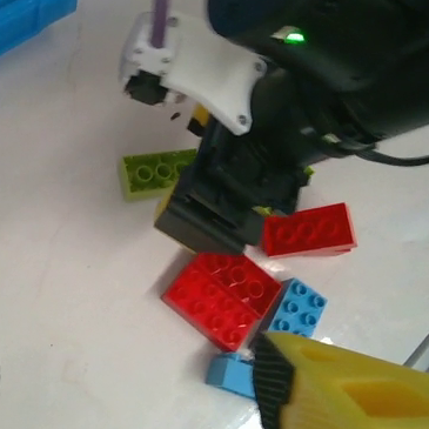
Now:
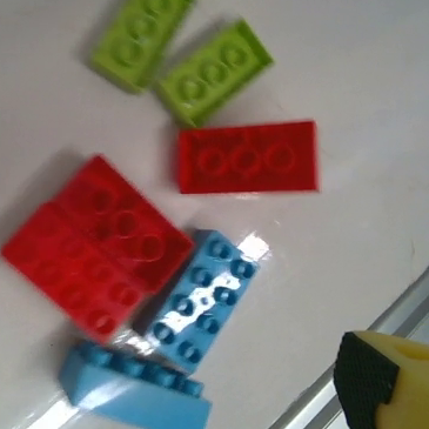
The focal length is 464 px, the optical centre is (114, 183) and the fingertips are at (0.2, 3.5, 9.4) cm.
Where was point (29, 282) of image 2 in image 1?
[184, 313]
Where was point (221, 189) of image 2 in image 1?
[294, 251]
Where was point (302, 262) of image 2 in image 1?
[358, 299]
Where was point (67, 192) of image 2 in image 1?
[201, 256]
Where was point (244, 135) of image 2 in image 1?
[303, 217]
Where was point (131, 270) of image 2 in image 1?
[245, 303]
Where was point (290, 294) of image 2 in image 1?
[354, 321]
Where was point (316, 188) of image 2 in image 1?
[354, 242]
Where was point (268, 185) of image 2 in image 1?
[323, 244]
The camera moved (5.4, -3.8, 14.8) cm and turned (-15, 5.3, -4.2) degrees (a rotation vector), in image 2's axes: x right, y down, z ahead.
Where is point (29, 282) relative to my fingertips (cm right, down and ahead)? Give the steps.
In image 1: (184, 313)
Lens distortion: small
Corrected for the turn = (184, 313) rotated by (15, -5.3, 4.2) degrees = (134, 191)
Parallax in x = 134 - 29 = 105 px
Pixels from centre = 134 - 114 = 20 px
Depth = (focal length * move right - pixels from centre * move ahead) / parallax = (464 * 5.4 - 20 * 14.8) / 105 = (2505.6 - 296) / 105 = 2209.6 / 105 = 21.0 cm
Right of the camera = (x - centre x) * depth / focal length = (29 - 114) * 21.0 / 464 = -3.8 cm
Down from the camera = (y - centre y) * depth / focal length = (282 - 183) * 21.0 / 464 = 4.5 cm
From the fingertips = (right, down, depth) - fingertips = (-3.8, 4.5, 21.0) - (0.2, 3.5, 9.4) = (-4.0, 1.0, 11.6) cm
Would closing now pinch that exact spot? no
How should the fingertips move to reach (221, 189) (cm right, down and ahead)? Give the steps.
In image 1: (294, 251)
Lens distortion: small
Corrected for the turn = (294, 251) rotated by (15, -5.3, 4.2) degrees = (244, 140)
Parallax in y = 140 - 189 = -49 px
Pixels from centre = 140 - 183 = -43 px
Depth = (focal length * move down - pixels from centre * move ahead) / parallax = (464 * (-3.8) - (-43) * 14.8) / (-49) = (-1763.2 - (-636.4)) / (-49) = -1126.8 / (-49) = 23.0 cm
Right of the camera = (x - centre x) * depth / focal length = (221 - 114) * 23.0 / 464 = 5.3 cm
Down from the camera = (y - centre y) * depth / focal length = (189 - 183) * 23.0 / 464 = 0.3 cm
From the fingertips = (right, down, depth) - fingertips = (5.3, 0.3, 23.0) - (0.2, 3.5, 9.4) = (5.1, -3.2, 13.6) cm
Would closing now pinch that exact spot? no
